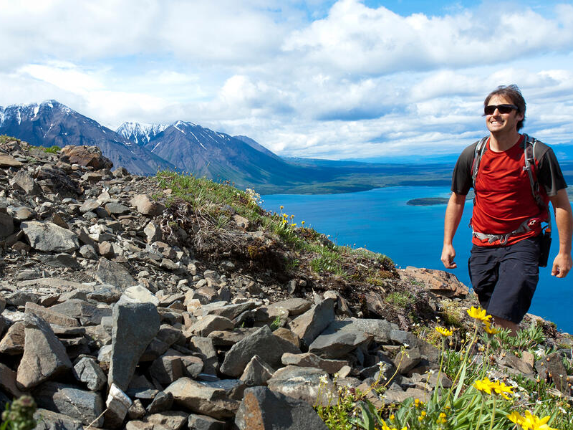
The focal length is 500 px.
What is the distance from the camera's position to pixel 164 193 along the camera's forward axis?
26.9ft

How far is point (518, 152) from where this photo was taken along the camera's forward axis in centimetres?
444

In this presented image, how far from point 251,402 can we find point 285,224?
234 inches

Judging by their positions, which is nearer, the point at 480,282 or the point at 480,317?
the point at 480,317

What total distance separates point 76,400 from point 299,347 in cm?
200

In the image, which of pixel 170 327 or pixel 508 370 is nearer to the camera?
pixel 170 327

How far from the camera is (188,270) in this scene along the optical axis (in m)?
6.58

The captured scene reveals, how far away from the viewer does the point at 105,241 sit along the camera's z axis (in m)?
6.58

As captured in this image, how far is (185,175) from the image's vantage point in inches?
375

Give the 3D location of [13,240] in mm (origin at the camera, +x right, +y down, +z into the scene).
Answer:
(-3332, 310, 6200)

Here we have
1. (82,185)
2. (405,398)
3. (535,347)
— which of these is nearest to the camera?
(405,398)

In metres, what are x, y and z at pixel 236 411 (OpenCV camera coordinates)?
(-0.30, 1.20, 3.06)

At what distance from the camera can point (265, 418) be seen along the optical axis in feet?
9.16

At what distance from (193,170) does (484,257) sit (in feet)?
20.7

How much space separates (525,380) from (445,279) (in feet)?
21.9

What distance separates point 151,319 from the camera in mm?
3416

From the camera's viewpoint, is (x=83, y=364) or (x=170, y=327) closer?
(x=83, y=364)

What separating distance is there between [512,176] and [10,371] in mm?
4121

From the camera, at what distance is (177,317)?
4.55 metres

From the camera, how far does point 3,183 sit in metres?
7.83

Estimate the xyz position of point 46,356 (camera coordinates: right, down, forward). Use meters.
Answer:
(-1.43, 0.84, 3.02)

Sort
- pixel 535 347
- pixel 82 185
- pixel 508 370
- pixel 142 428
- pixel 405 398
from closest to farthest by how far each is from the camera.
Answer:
pixel 142 428, pixel 405 398, pixel 508 370, pixel 535 347, pixel 82 185

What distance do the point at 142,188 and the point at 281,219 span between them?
2.47m
